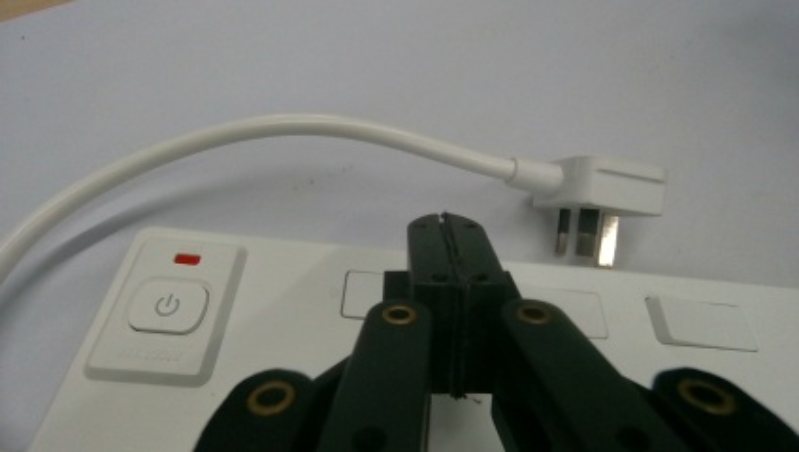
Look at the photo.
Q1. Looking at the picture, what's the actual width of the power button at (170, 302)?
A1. My estimate is 1.8 centimeters.

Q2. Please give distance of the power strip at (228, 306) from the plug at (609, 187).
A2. My estimate is 12.0 centimeters.

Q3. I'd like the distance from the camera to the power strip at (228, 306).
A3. Around 10.6 centimeters.

